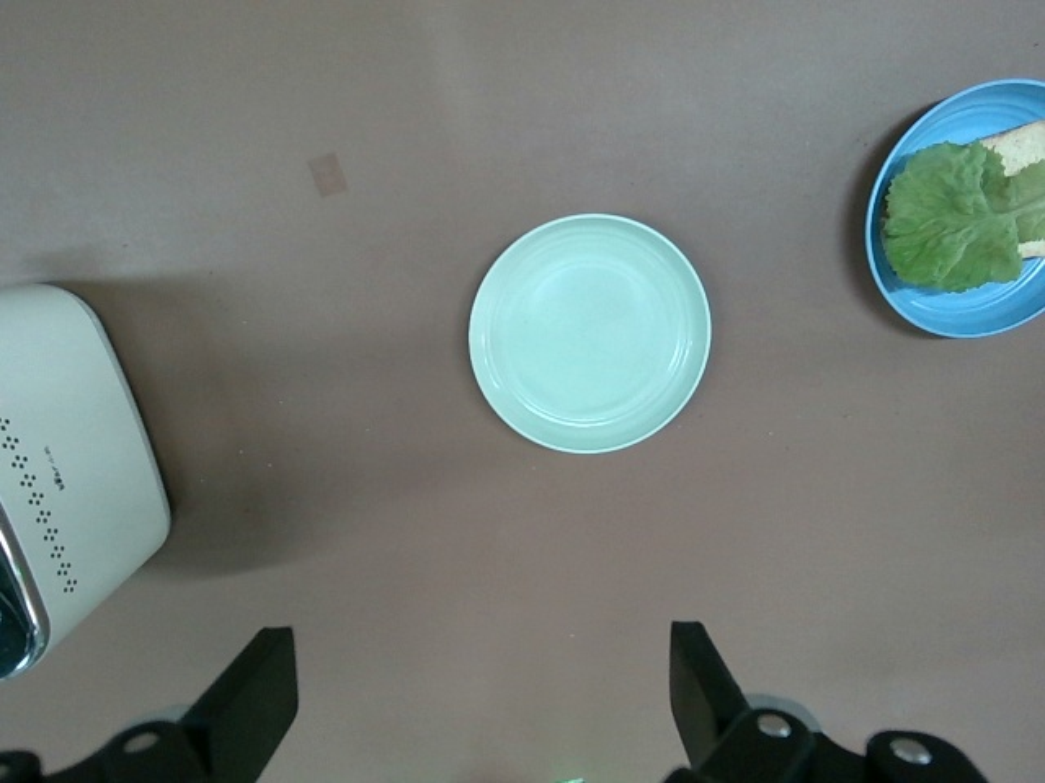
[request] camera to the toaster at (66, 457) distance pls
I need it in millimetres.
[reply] Around 440 mm.
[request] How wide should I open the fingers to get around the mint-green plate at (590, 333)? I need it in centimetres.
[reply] roughly 19.9 cm
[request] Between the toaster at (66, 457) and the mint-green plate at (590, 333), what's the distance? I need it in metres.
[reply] Just about 0.400 m.
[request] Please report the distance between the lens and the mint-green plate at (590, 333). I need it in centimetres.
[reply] Roughly 53.4 cm.
